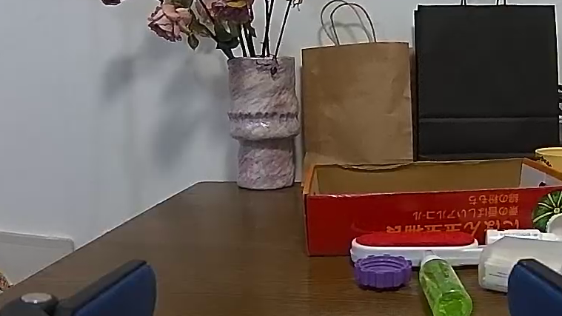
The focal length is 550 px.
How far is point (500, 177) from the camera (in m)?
0.814
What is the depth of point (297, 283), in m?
0.517
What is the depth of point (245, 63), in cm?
96.5
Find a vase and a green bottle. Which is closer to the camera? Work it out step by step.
Vase: at (263, 103), depth ~ 96.7 cm
Green bottle: at (449, 300), depth ~ 41.3 cm
Compare the depths: 41.3 < 96.7
Answer: green bottle
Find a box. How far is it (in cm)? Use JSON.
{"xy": [494, 194], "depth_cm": 59.1}
